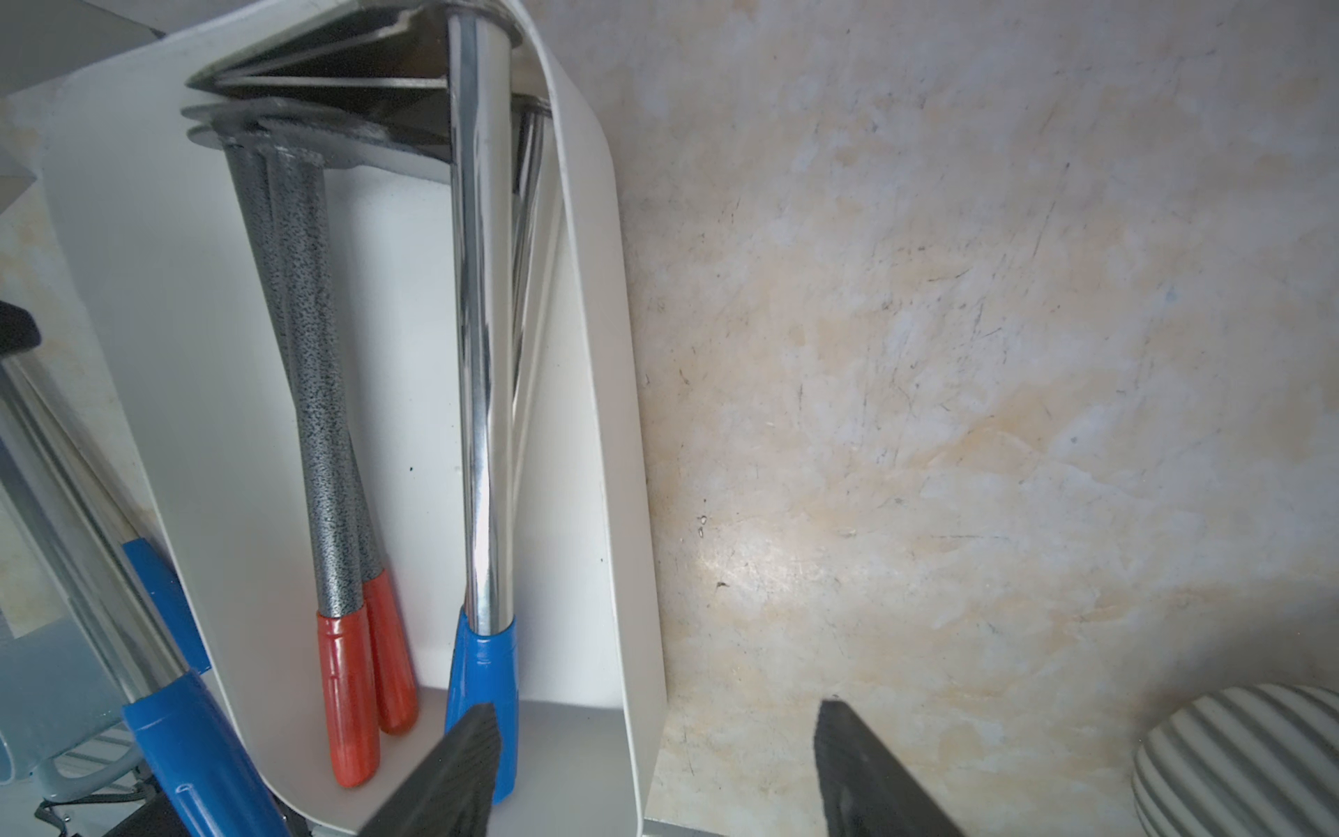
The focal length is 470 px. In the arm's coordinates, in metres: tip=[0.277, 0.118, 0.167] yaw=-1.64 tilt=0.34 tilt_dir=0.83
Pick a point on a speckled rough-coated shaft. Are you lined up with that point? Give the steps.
Speckled rough-coated shaft: pixel (295, 167)
Going straight down, the gripper lands at: (745, 465)
Gap right in the image ≈ -0.205 m
Gap up in the image ≈ 0.131 m
Image right, in the arm's axes = (cos(yaw), sin(yaw)) = (cos(-1.64), sin(-1.64)) = (-0.069, -0.998)
Image up, in the arm's axes = (-sin(yaw), cos(yaw)) = (0.998, -0.069)
Move = gap right × image right + gap up × image up = -0.205 × (-0.069, -0.998) + 0.131 × (0.998, -0.069) = (0.145, 0.196) m
Goal = tip + move = (0.277, 0.118) + (0.145, 0.196) = (0.422, 0.314) m
Length of the move = √(0.145² + 0.196²) = 0.244 m
Lined up (within 0.02 m)? 0.244 ≥ 0.02, so no
